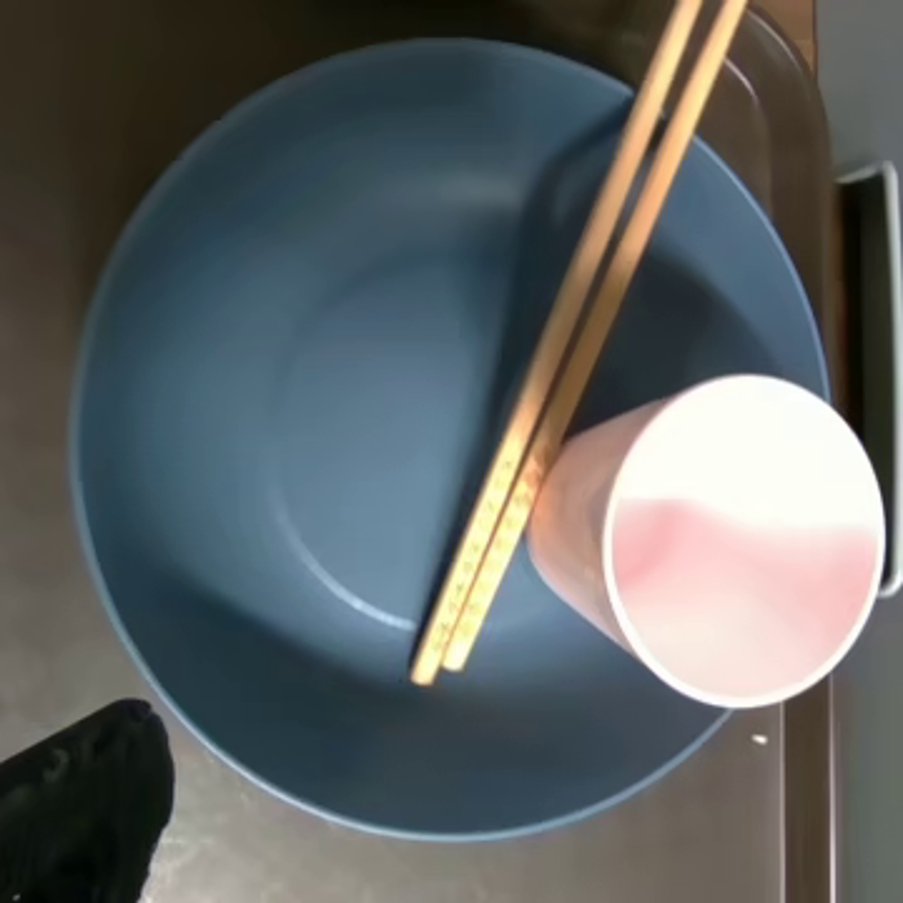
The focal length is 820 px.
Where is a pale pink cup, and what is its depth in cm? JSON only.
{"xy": [706, 522], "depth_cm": 24.1}
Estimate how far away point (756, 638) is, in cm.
20.7
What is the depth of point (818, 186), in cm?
29.3
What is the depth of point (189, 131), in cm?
22.2
